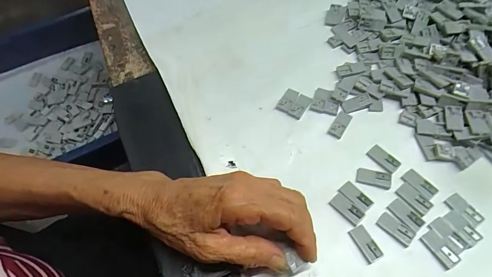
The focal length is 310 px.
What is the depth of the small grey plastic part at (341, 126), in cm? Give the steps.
Edges: (346, 113), (333, 136)
Actual size ~ 2.5 cm
Size in pixels = sqrt((346 - 333)**2 + (136 - 113)**2) = 26 px
Depth = focal length * actual size / size in pixels = 310 * 2.5 / 26 = 29.8 cm
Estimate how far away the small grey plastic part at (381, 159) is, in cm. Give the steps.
Edges: (370, 148), (397, 169)
Actual size ~ 3.0 cm
Size in pixels = sqrt((397 - 370)**2 + (169 - 148)**2) = 34 px
Depth = focal length * actual size / size in pixels = 310 * 3.0 / 34 = 27.4 cm
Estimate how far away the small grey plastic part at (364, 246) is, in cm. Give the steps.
Edges: (354, 227), (377, 260)
Actual size ~ 3.1 cm
Size in pixels = sqrt((377 - 354)**2 + (260 - 227)**2) = 40 px
Depth = focal length * actual size / size in pixels = 310 * 3.1 / 40 = 24.0 cm
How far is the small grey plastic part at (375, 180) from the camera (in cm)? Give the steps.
Edges: (356, 173), (391, 182)
Actual size ~ 3.1 cm
Size in pixels = sqrt((391 - 356)**2 + (182 - 173)**2) = 36 px
Depth = focal length * actual size / size in pixels = 310 * 3.1 / 36 = 26.7 cm
